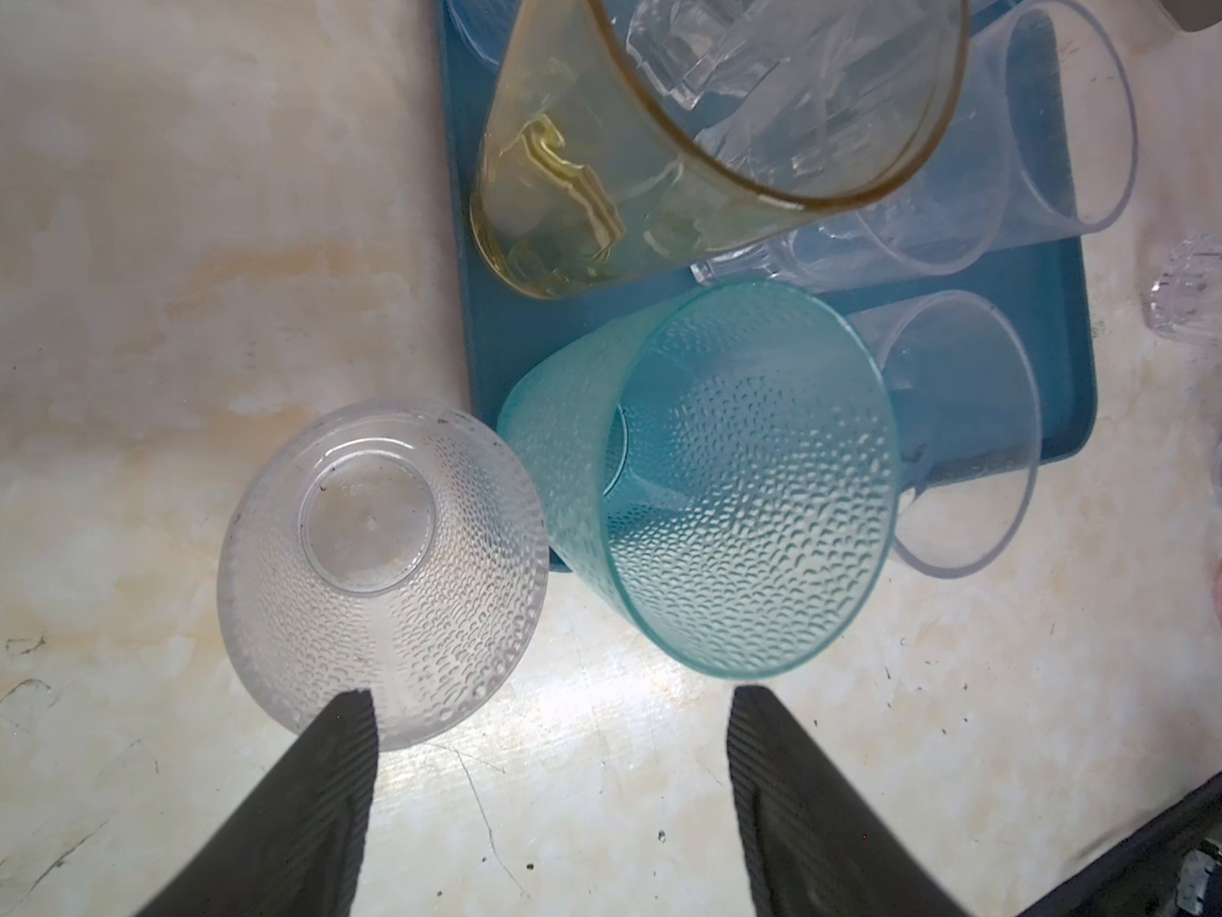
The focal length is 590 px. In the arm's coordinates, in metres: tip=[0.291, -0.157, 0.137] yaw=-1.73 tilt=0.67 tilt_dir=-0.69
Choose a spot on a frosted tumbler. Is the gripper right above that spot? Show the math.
Frosted tumbler: at (698, 432)
Spot straight below the gripper: (467, 641)
Error right in the picture ≈ 0.083 m
Error up in the picture ≈ 0.048 m
Picture right, in the arm's axes = (cos(yaw), sin(yaw)) = (cos(-1.73), sin(-1.73)) = (-0.159, -0.987)
Picture up, in the arm's axes = (-sin(yaw), cos(yaw)) = (0.987, -0.159)
Move = error right × picture right + error up × picture up = 0.083 × (-0.159, -0.987) + 0.048 × (0.987, -0.159) = (0.034, -0.090) m
Target = tip + move = (0.291, -0.157) + (0.034, -0.090) = (0.325, -0.247) m
Distance to move = √(0.034² + (-0.090)²) = 0.096 m
Lined up (within 0.02 m)? 0.096 ≥ 0.02, so no
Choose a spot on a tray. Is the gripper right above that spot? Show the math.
Tray: at (1050, 282)
Spot straight below the gripper: (467, 641)
Error right in the picture ≈ 0.380 m
Error up in the picture ≈ 0.139 m
Picture right, in the arm's axes = (cos(yaw), sin(yaw)) = (cos(-1.73), sin(-1.73)) = (-0.159, -0.987)
Picture up, in the arm's axes = (-sin(yaw), cos(yaw)) = (0.987, -0.159)
Move = error right × picture right + error up × picture up = 0.380 × (-0.159, -0.987) + 0.139 × (0.987, -0.159) = (0.077, -0.397) m
Target = tip + move = (0.291, -0.157) + (0.077, -0.397) = (0.368, -0.554) m
Distance to move = √(0.077² + (-0.397)²) = 0.404 m
Lined up (within 0.02 m)? 0.404 ≥ 0.02, so no
